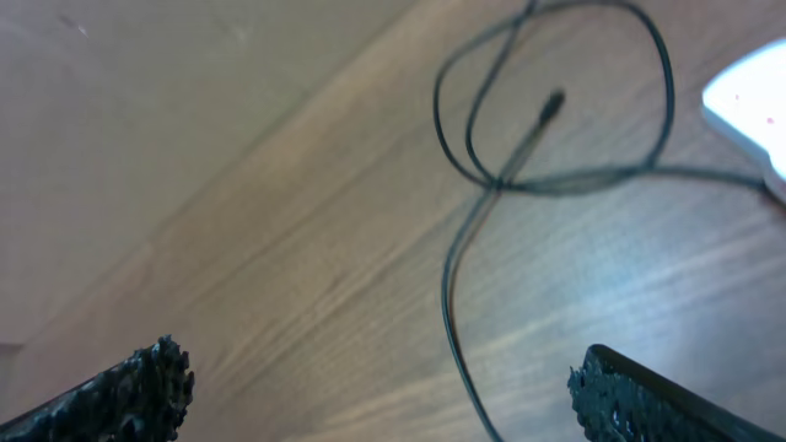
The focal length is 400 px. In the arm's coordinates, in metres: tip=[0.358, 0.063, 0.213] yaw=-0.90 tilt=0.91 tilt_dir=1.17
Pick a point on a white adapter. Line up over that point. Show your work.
White adapter: at (743, 97)
Where the gripper would land: (560, 361)
Error right in the picture ≈ 0.127 m
Error up in the picture ≈ 0.151 m
Picture right, in the arm's axes = (cos(yaw), sin(yaw)) = (cos(-0.90), sin(-0.90)) = (0.622, -0.783)
Picture up, in the arm's axes = (-sin(yaw), cos(yaw)) = (0.783, 0.622)
Move = error right × picture right + error up × picture up = 0.127 × (0.622, -0.783) + 0.151 × (0.783, 0.622) = (0.197, -0.006) m
New position = tip + move = (0.358, 0.063) + (0.197, -0.006) = (0.555, 0.057) m
Distance to move = √(0.197² + (-0.006)²) = 0.197 m
Lined up before the move (within 0.02 m)? 0.197 ≥ 0.02, so no
